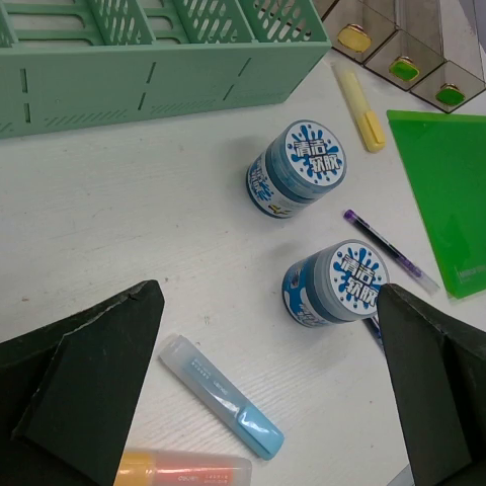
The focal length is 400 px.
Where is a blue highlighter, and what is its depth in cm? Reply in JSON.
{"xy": [184, 359], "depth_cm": 29.6}
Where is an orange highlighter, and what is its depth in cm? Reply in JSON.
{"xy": [142, 468], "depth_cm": 25.4}
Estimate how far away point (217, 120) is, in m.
0.375
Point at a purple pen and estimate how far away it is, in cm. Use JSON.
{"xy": [416, 273], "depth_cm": 44.3}
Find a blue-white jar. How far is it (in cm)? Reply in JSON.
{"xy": [302, 166], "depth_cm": 31.9}
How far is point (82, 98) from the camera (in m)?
0.277
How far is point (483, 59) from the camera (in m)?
0.678
